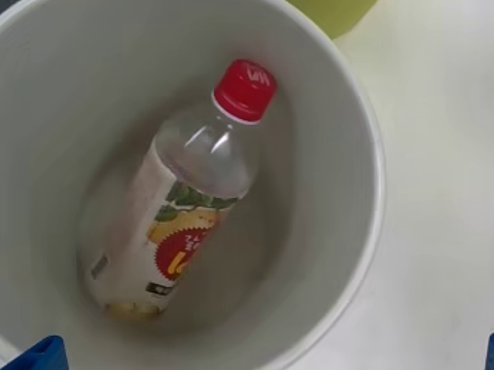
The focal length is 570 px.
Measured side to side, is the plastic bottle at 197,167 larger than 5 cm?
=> Yes.
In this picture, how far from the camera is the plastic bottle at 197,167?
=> It's 34.3 cm away.
